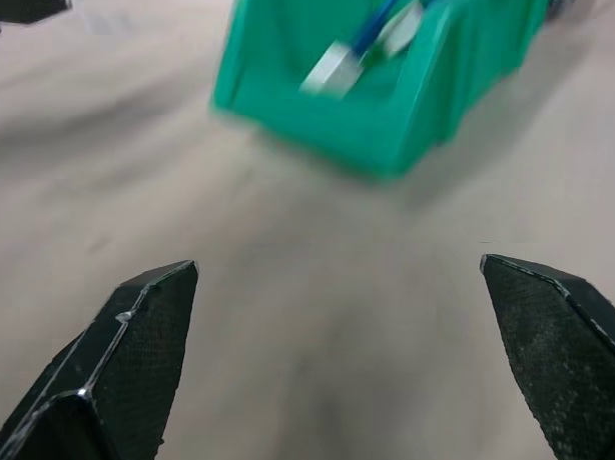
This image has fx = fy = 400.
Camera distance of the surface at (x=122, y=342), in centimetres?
6.3 cm
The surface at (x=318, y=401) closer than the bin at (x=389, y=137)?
Yes
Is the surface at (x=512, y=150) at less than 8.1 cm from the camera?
No
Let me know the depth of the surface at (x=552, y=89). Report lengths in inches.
8.4 in
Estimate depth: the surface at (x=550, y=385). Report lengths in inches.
2.9 in
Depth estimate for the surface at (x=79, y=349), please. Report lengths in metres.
0.062 m
